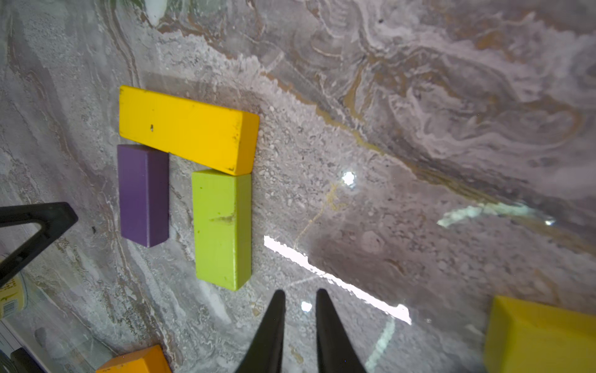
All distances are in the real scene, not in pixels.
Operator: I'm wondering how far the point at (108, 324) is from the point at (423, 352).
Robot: 10.7 inches.
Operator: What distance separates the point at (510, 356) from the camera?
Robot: 2.9 inches.
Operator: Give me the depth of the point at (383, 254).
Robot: 3.9 inches.
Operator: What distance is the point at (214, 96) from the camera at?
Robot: 4.7 inches.
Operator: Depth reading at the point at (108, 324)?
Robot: 8.0 inches.
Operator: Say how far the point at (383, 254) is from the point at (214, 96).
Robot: 4.7 inches.
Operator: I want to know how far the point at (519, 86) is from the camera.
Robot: 2.9 inches.
